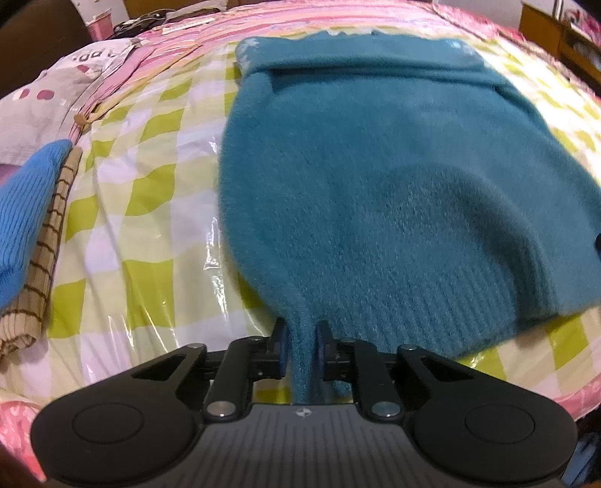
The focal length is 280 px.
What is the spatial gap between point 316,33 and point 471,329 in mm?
503

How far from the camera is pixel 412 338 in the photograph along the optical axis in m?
0.152

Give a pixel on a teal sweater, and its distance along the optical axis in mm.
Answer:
[376,180], 200 mm

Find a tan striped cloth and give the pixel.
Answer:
[41, 270]

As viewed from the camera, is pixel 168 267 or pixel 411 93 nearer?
pixel 168 267

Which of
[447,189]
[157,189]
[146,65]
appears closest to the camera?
[447,189]

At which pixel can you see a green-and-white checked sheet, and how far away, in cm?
(124, 233), 20.9 cm

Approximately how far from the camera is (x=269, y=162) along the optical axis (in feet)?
0.707

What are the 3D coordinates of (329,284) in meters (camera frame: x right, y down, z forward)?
(0.016, 0.014, 0.169)

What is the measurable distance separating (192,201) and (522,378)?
293mm

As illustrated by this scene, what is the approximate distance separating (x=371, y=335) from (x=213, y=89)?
1.143ft

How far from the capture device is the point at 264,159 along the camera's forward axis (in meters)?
0.217

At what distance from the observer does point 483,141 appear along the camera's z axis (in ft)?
0.725

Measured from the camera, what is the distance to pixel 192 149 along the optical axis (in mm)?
252

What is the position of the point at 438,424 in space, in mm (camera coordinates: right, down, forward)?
(31, 37, 50)

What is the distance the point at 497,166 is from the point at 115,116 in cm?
52.0

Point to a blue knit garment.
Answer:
[26, 210]

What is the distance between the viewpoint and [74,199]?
0.812ft

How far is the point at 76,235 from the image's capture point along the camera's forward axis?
0.220m

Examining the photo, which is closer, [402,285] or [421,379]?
[421,379]

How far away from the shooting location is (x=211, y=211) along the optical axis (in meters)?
0.213
